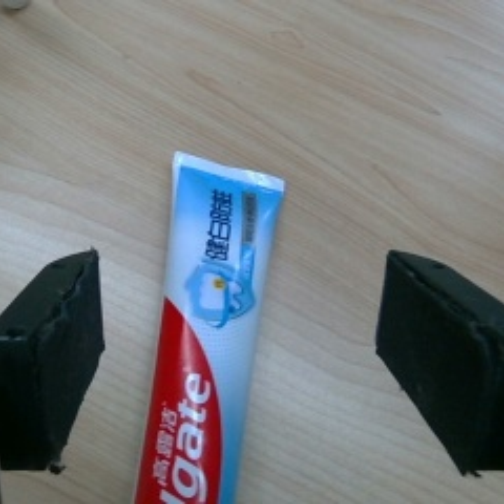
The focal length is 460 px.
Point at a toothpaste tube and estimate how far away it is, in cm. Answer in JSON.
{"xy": [227, 198], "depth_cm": 21.8}
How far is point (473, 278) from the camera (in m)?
0.238
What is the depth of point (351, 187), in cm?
24.6
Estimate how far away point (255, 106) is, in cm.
25.6
